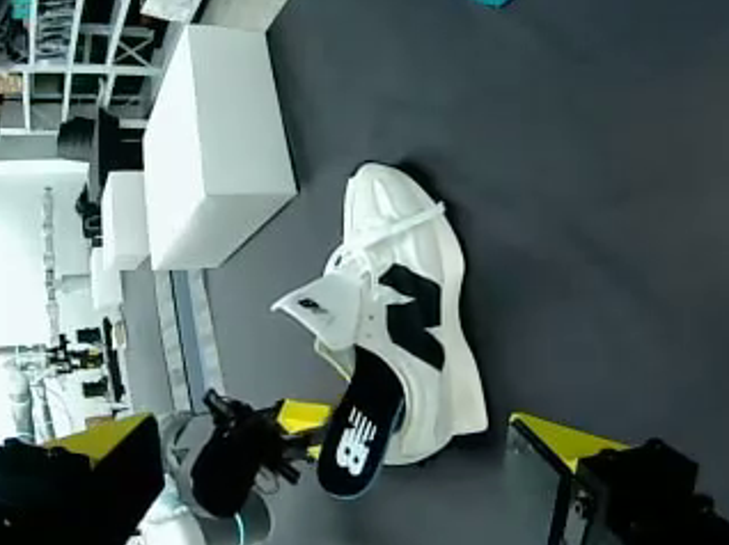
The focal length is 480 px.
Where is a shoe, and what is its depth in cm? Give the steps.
Location: (379, 314)
Edges: (344, 223), (440, 447)
Apparent size = √((440 − 344)² + (447 − 223)²) = 244 px
Real size ≈ 22.2 cm
Distance from the camera = focal length × real size / apparent size = 480 × 22.2 / 244 = 43.7 cm
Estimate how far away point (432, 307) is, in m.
0.413
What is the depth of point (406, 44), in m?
0.475
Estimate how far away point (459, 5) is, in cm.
40.8
